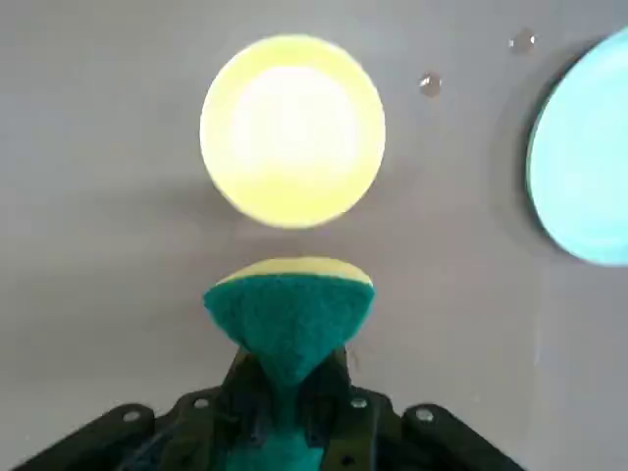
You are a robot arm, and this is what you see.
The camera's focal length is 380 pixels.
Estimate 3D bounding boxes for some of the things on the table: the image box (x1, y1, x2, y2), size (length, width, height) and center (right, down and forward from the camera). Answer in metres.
yellow plastic cup: [200, 35, 386, 229], [0.117, 0.116, 0.044], [-0.014, -0.069, 0.268] m

